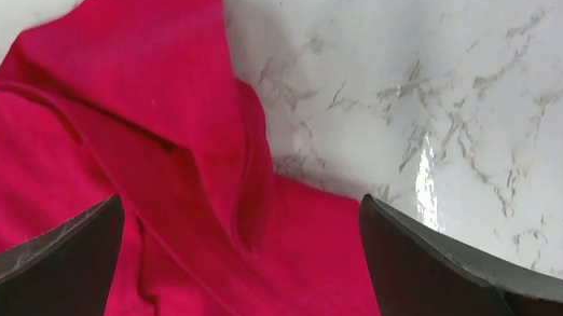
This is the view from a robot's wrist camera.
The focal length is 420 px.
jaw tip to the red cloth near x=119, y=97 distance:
0.09 m
